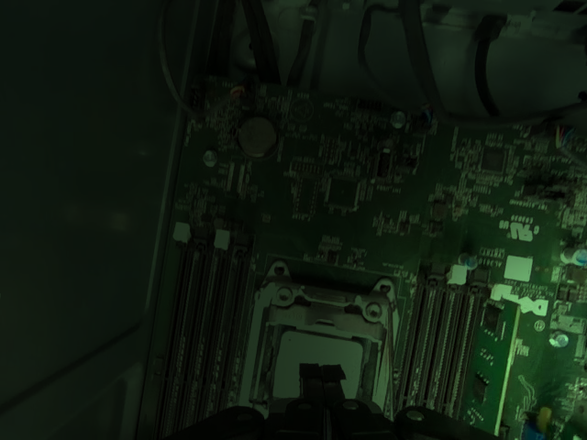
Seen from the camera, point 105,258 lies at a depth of 5.6 inches.
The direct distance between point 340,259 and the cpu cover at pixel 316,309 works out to 1.1 inches.
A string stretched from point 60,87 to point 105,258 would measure 2.6 inches.
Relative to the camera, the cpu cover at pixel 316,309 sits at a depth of 7.3 inches.
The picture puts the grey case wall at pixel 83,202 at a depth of 4.9 inches.
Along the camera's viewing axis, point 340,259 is 7.5 inches out.
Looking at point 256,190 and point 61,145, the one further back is point 256,190.
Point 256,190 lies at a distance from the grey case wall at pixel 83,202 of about 3.4 inches.
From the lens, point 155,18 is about 5.9 inches away.
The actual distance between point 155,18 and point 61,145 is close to 3.0 inches.
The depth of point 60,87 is 4.1 inches.
